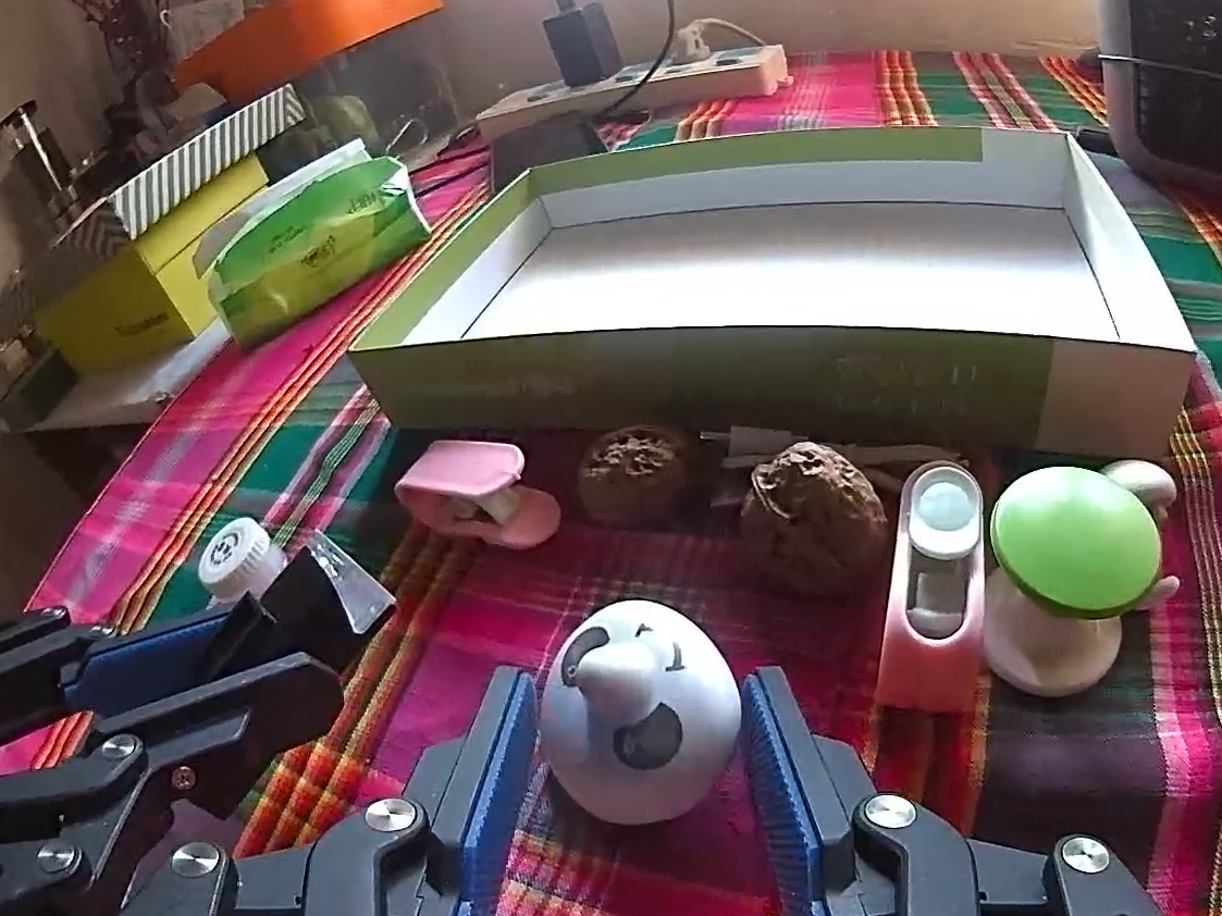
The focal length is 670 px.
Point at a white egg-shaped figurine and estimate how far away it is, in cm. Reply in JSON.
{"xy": [638, 714], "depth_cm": 10.6}
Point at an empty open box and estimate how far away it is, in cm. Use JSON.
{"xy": [747, 387], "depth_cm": 16.1}
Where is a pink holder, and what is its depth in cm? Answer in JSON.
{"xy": [937, 594], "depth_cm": 11.1}
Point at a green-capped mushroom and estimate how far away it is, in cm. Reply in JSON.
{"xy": [1073, 551], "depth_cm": 9.5}
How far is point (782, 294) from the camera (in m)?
0.216
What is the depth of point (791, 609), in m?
0.140
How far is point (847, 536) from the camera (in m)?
0.124
